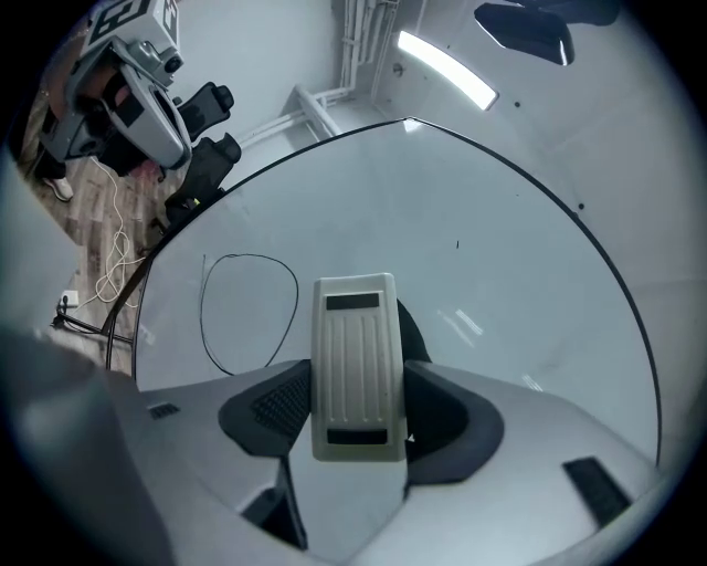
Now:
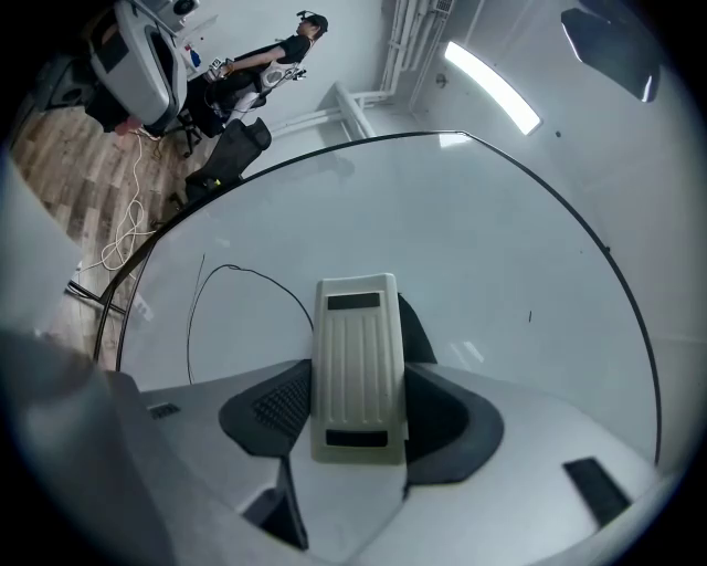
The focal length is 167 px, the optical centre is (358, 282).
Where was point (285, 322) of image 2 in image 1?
[281, 282]
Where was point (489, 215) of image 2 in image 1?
[427, 183]
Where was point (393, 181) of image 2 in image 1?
[350, 173]
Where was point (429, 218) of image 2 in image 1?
[377, 195]
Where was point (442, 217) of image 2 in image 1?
[387, 192]
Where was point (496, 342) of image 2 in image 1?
[433, 266]
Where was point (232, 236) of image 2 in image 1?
[229, 237]
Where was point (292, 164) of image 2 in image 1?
[267, 172]
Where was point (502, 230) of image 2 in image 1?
[437, 193]
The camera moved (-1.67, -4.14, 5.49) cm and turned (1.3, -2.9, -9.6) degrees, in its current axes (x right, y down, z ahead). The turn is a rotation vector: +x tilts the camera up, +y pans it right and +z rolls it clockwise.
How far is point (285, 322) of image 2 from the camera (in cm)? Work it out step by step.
Match in image 1: (281, 282)
Lens distortion: small
Without the rotation = (281, 282) rotated by (-1.3, 2.9, 9.6) degrees = (292, 274)
Shift in y = 274 - 322 = -48 px
Pixels from centre = 274 - 282 = -8 px
Depth = (focal length * move down - pixels from centre * move ahead) / shift = (167 * (-4.14) - (-8) * 5.49) / (-48) = (-691.38 - (-43.92)) / (-48) = -647.46 / (-48) = 13.5 cm
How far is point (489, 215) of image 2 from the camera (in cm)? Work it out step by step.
Match in image 1: (427, 183)
Lens distortion: too large to triangulate
Depth by eye ~ 15.3 cm
